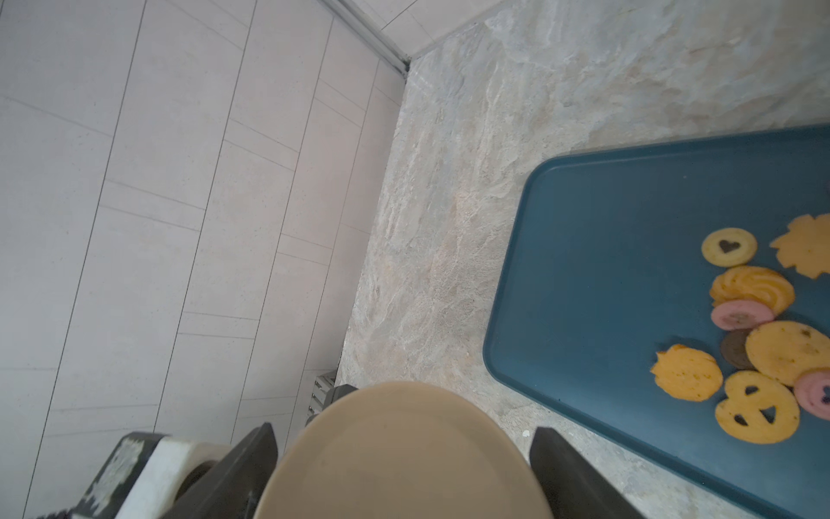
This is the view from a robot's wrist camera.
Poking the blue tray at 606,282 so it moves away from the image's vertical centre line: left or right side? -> Left
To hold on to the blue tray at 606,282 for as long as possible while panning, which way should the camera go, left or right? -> Right
